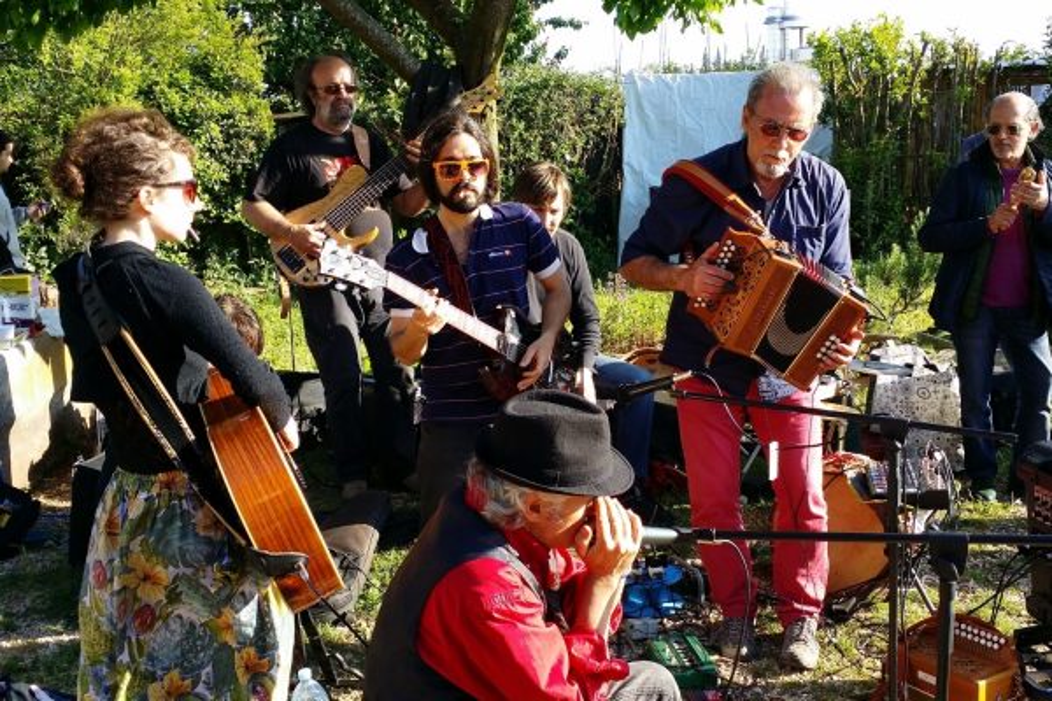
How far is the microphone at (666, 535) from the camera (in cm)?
232.0
